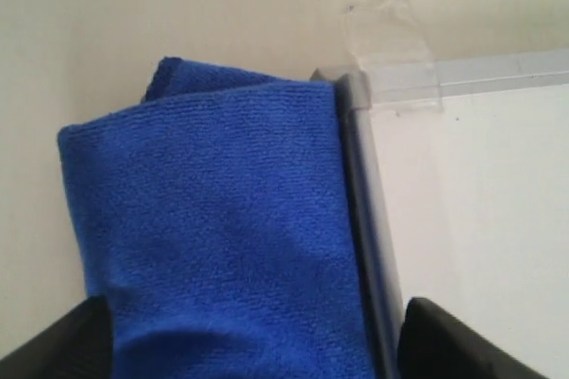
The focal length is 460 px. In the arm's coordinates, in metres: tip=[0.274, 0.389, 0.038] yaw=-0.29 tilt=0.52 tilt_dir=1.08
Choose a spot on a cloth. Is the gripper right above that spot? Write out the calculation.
Cloth: at (221, 282)
Spot straight below the gripper: (263, 330)
Offset right in the image: about -0.011 m
Offset up in the image: about 0.012 m
Image right, in the arm's axes = (cos(yaw), sin(yaw)) = (cos(-0.29), sin(-0.29)) = (0.958, -0.286)
Image up, in the arm's axes = (-sin(yaw), cos(yaw)) = (0.286, 0.958)
Move = offset right * image right + offset up * image up = -0.011 * (0.958, -0.286) + 0.012 * (0.286, 0.958) = (-0.007, 0.015) m
Goal = tip + move = (0.274, 0.389) + (-0.007, 0.015) = (0.267, 0.404) m
Distance to move = sqrt((-0.007)^2 + 0.015^2) = 0.017 m
Lined up (within 0.02 m)? 0.017 < 0.02, so yes
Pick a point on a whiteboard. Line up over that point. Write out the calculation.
Whiteboard: at (475, 206)
Spot straight below the gripper: (263, 330)
Offset right in the image: about 0.077 m
Offset up in the image: about 0.040 m
Image right, in the arm's axes = (cos(yaw), sin(yaw)) = (cos(-0.29), sin(-0.29)) = (0.958, -0.286)
Image up, in the arm's axes = (-sin(yaw), cos(yaw)) = (0.286, 0.958)
Move = offset right * image right + offset up * image up = 0.077 * (0.958, -0.286) + 0.040 * (0.286, 0.958) = (0.085, 0.016) m
Goal = tip + move = (0.274, 0.389) + (0.085, 0.016) = (0.359, 0.405) m
Distance to move = sqrt(0.085^2 + 0.016^2) = 0.086 m
Lined up before the move (within 0.02 m)? 0.086 >= 0.02, so no
